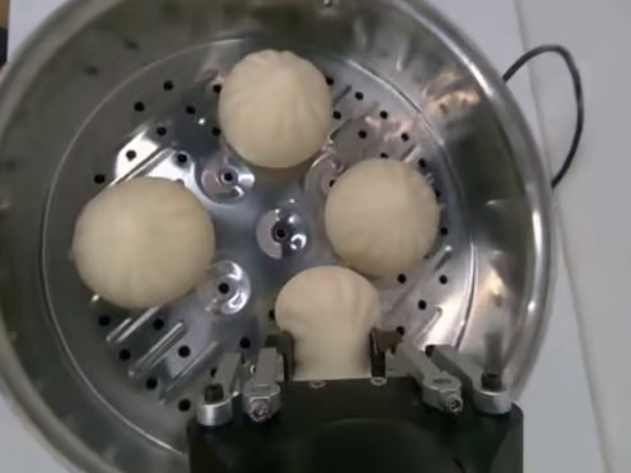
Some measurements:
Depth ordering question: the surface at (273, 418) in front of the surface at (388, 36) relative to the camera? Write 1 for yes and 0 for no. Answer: 1
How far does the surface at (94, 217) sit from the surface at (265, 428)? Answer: 14.8 cm.
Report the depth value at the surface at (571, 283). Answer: 50.0 cm.
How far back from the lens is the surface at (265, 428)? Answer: 13.8 cm.
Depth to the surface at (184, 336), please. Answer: 25.5 cm.
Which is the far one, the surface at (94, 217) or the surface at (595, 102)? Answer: The surface at (595, 102).
